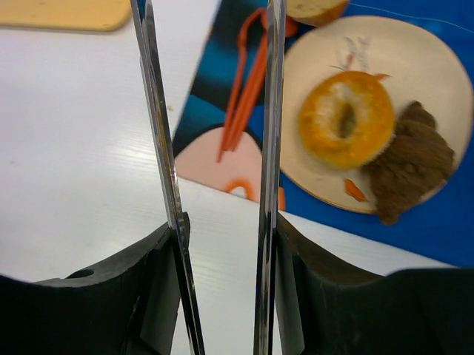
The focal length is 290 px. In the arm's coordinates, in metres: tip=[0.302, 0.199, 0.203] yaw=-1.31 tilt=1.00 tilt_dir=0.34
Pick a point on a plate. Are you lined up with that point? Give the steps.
Plate: pixel (417, 68)
Going straight down, the gripper lands at: (252, 216)
Error right in the picture ≈ 0.172 m
Error up in the picture ≈ 0.149 m
Picture right, in the arm's axes = (cos(yaw), sin(yaw)) = (cos(-1.31), sin(-1.31)) = (0.258, -0.966)
Picture up, in the arm's axes = (-sin(yaw), cos(yaw)) = (0.966, 0.258)
Move = error right × picture right + error up × picture up = 0.172 × (0.258, -0.966) + 0.149 × (0.966, 0.258) = (0.188, -0.128) m
Target = tip + move = (0.302, 0.199) + (0.188, -0.128) = (0.490, 0.071) m
Length of the move = √(0.188² + (-0.128)²) = 0.227 m
Lined up (within 0.02 m)? 0.227 ≥ 0.02, so no
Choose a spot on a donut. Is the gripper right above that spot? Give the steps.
Donut: pixel (346, 117)
Going straight down, the gripper lands at: (252, 216)
Error right in the picture ≈ 0.090 m
Error up in the picture ≈ 0.088 m
Picture right, in the arm's axes = (cos(yaw), sin(yaw)) = (cos(-1.31), sin(-1.31)) = (0.258, -0.966)
Picture up, in the arm's axes = (-sin(yaw), cos(yaw)) = (0.966, 0.258)
Move = error right × picture right + error up × picture up = 0.090 × (0.258, -0.966) + 0.088 × (0.966, 0.258) = (0.108, -0.064) m
Target = tip + move = (0.302, 0.199) + (0.108, -0.064) = (0.410, 0.135) m
Length of the move = √(0.108² + (-0.064)²) = 0.126 m
Lined up (within 0.02 m)? 0.126 ≥ 0.02, so no
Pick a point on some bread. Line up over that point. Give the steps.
Bread: pixel (313, 12)
Going straight down, the gripper lands at: (252, 216)
Error right in the picture ≈ 0.065 m
Error up in the picture ≈ 0.193 m
Picture right, in the arm's axes = (cos(yaw), sin(yaw)) = (cos(-1.31), sin(-1.31)) = (0.258, -0.966)
Picture up, in the arm's axes = (-sin(yaw), cos(yaw)) = (0.966, 0.258)
Move = error right × picture right + error up × picture up = 0.065 × (0.258, -0.966) + 0.193 × (0.966, 0.258) = (0.203, -0.013) m
Target = tip + move = (0.302, 0.199) + (0.203, -0.013) = (0.505, 0.186) m
Length of the move = √(0.203² + (-0.013)²) = 0.203 m
Lined up to begin with (within 0.02 m)? 0.203 ≥ 0.02, so no
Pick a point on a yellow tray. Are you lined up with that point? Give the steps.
Yellow tray: pixel (79, 15)
Going straight down, the gripper lands at: (252, 216)
Error right in the picture ≈ -0.211 m
Error up in the picture ≈ 0.250 m
Picture right, in the arm's axes = (cos(yaw), sin(yaw)) = (cos(-1.31), sin(-1.31)) = (0.258, -0.966)
Picture up, in the arm's axes = (-sin(yaw), cos(yaw)) = (0.966, 0.258)
Move = error right × picture right + error up × picture up = -0.211 × (0.258, -0.966) + 0.250 × (0.966, 0.258) = (0.187, 0.268) m
Target = tip + move = (0.302, 0.199) + (0.187, 0.268) = (0.489, 0.467) m
Length of the move = √(0.187² + 0.268²) = 0.327 m
Lined up (within 0.02 m)? 0.327 ≥ 0.02, so no
